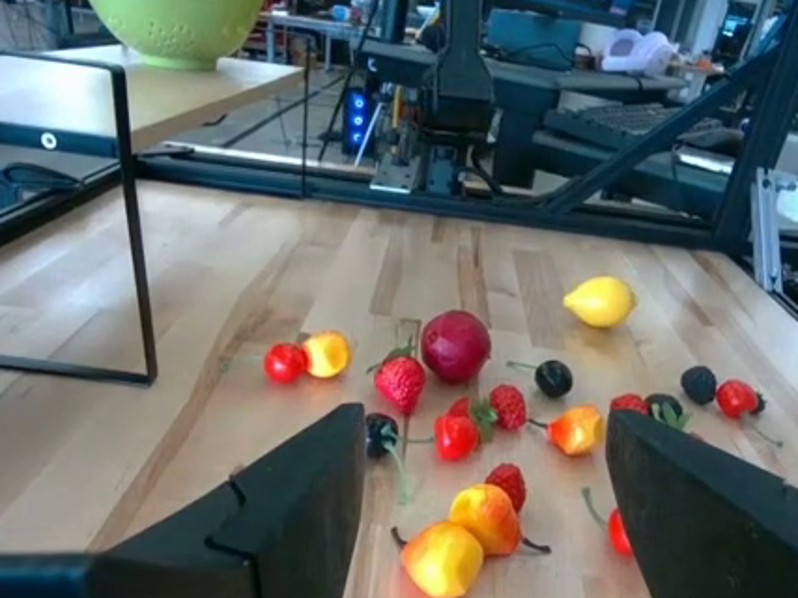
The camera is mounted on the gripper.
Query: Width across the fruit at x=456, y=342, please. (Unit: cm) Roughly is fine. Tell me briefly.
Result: In reality, the fruit at x=456, y=342 is 5cm wide.
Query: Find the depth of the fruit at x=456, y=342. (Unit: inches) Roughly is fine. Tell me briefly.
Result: In this image, the depth of the fruit at x=456, y=342 is roughly 16in.
